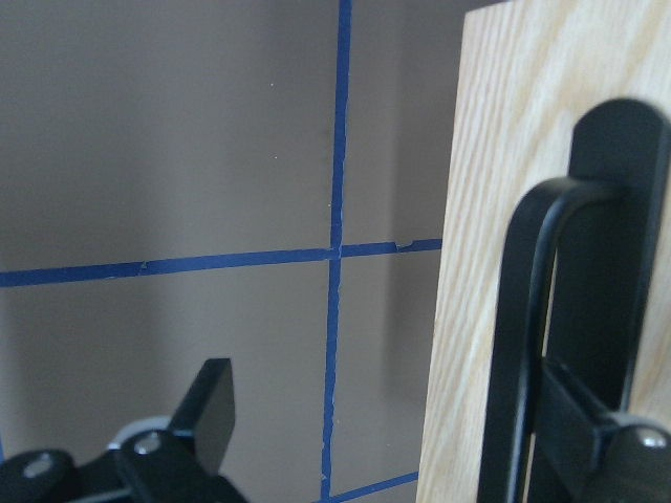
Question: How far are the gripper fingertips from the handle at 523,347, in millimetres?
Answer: Approx. 47mm.

